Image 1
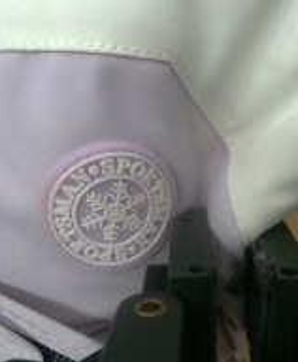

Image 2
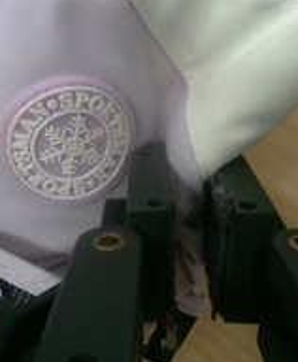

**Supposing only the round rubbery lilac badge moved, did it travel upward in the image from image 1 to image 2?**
yes

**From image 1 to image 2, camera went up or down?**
down

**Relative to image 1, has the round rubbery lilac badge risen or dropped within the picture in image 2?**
risen

